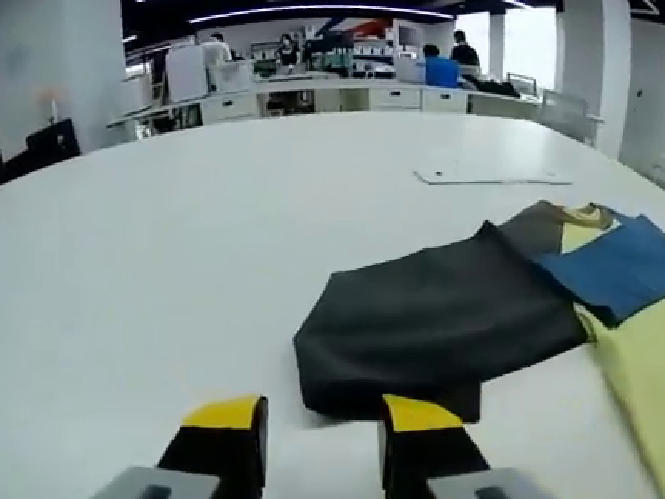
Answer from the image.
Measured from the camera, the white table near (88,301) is 22 centimeters away.
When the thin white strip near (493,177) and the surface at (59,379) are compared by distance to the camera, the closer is the surface at (59,379).
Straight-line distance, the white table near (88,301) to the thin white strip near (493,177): 51 centimeters.
